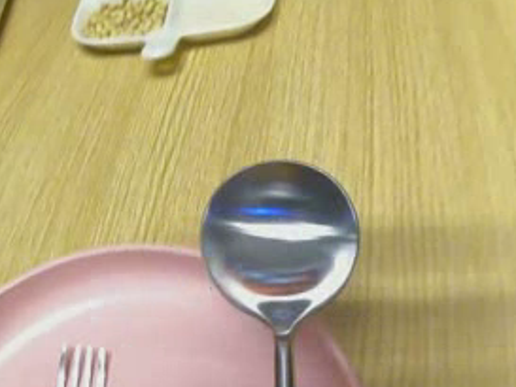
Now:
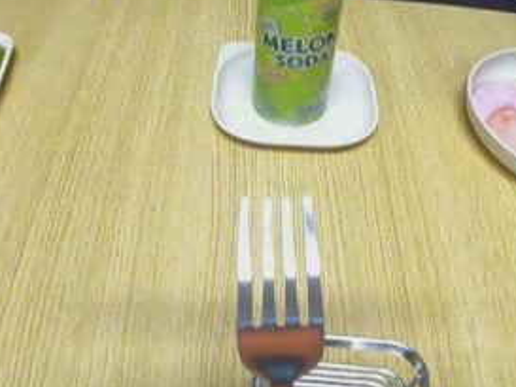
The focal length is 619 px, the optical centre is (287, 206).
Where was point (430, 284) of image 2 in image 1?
out of view
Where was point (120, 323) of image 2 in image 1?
out of view
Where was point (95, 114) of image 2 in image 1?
[401, 14]
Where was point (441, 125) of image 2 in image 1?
out of view
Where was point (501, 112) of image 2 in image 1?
out of view
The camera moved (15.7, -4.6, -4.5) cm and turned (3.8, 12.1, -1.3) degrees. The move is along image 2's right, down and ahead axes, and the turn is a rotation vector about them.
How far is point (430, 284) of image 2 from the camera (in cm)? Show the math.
Match in image 1: out of view, so can't triangulate
Depth ≈ 39.4 cm
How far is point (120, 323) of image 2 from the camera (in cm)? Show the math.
Match in image 1: out of view, so can't triangulate
Depth ≈ 36.6 cm
